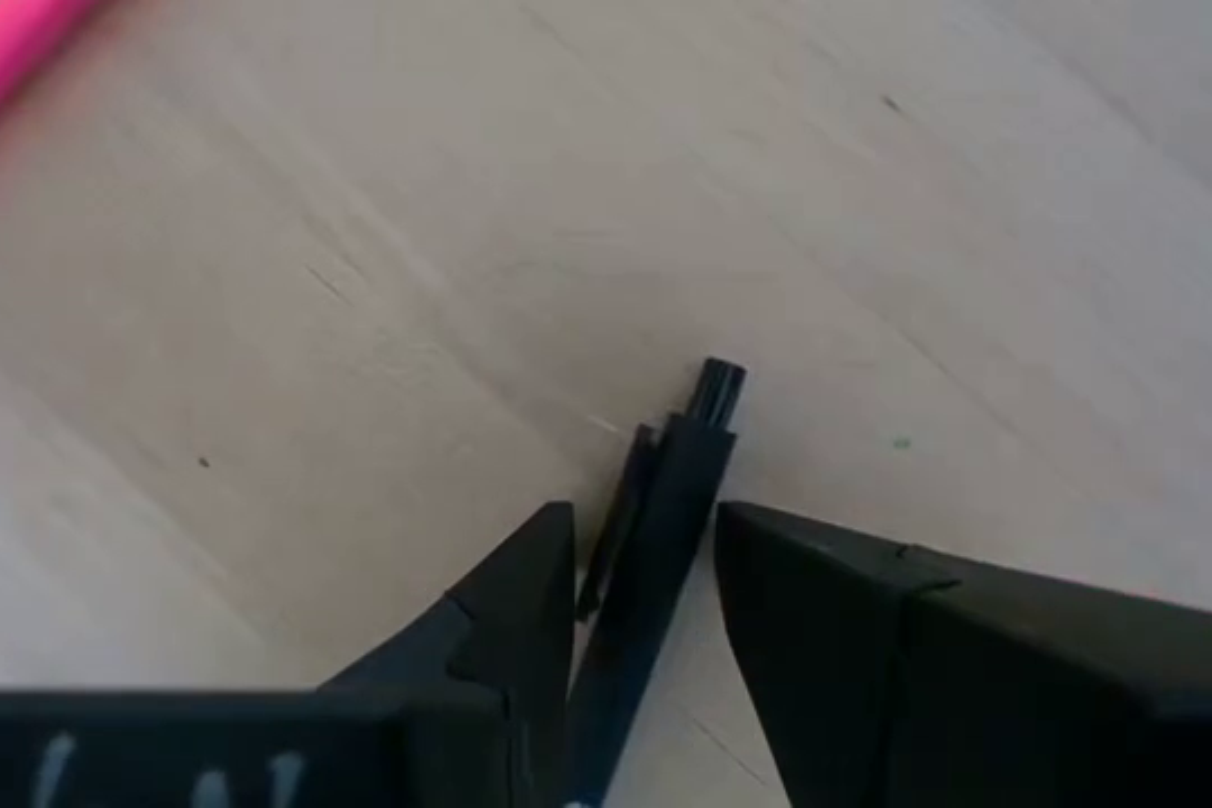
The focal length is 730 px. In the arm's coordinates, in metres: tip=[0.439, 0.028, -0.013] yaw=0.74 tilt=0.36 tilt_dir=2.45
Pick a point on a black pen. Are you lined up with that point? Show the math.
Black pen: pixel (660, 499)
Where the gripper would land: (654, 528)
Offset right in the picture: about 0.001 m
Offset up in the picture: about 0.004 m
Picture right, in the arm's axes = (cos(yaw), sin(yaw)) = (cos(0.74), sin(0.74)) = (0.738, 0.674)
Picture up, in the arm's axes = (-sin(yaw), cos(yaw)) = (-0.674, 0.738)
Move = offset right * picture right + offset up * picture up = 0.001 * (0.738, 0.674) + 0.004 * (-0.674, 0.738) = (-0.002, 0.004) m
Target = tip + move = (0.439, 0.028) + (-0.002, 0.004) = (0.437, 0.032) m
Distance to move = sqrt((-0.002)^2 + 0.004^2) = 0.004 m
Lined up (within 0.02 m)? 0.004 < 0.02, so yes
